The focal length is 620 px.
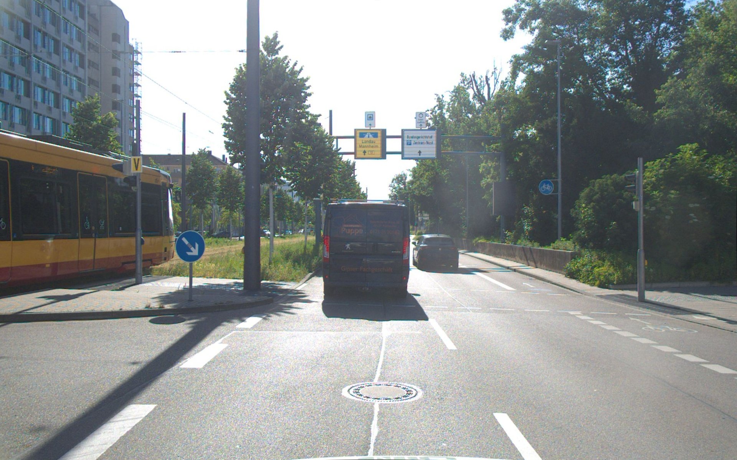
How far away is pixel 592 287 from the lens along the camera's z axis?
1841cm

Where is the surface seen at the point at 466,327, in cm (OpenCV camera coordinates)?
(155, 161, 1037)

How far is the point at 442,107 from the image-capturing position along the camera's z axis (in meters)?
61.2

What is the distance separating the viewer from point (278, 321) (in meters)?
10.5

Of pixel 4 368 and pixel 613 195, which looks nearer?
pixel 4 368

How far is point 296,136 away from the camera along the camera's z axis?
21.1 meters

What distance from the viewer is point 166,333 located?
9062 millimetres

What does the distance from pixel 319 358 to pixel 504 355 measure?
234cm

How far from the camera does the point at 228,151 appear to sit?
22.1 m

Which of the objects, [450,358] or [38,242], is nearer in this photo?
[450,358]

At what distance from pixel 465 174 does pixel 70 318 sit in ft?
151

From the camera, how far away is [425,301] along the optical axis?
14204 millimetres

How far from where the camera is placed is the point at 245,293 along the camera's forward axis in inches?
581

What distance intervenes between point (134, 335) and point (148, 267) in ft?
35.5

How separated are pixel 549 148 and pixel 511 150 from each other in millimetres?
6003

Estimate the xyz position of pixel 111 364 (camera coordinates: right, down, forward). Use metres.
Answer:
(-2.96, 1.49, 6.98)

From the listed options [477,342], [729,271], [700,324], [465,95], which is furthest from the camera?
[465,95]

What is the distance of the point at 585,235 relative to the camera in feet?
75.4

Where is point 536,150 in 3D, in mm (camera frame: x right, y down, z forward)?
(7685, -3411, 29422)

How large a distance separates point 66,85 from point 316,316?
70.7 meters

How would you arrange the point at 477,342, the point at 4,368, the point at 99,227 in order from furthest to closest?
the point at 99,227, the point at 477,342, the point at 4,368

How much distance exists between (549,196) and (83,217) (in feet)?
69.6

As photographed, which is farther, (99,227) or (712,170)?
(712,170)
